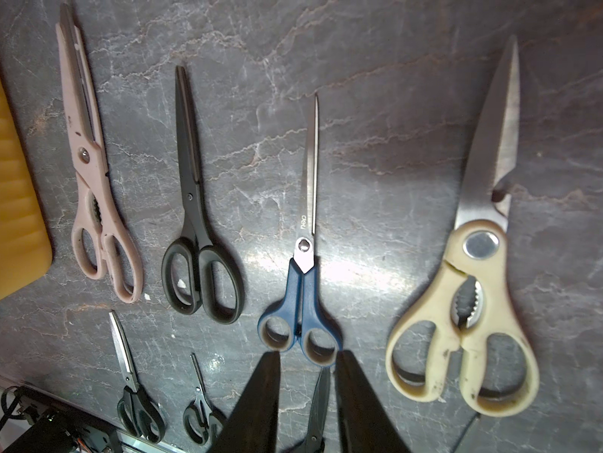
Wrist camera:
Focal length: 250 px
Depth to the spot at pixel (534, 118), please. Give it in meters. 0.115
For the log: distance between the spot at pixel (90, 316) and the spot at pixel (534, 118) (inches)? 16.0
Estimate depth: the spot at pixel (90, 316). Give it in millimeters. 285
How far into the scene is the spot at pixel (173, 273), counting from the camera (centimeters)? 22.1
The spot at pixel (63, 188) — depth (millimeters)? 228
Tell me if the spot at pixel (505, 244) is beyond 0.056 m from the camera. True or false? true
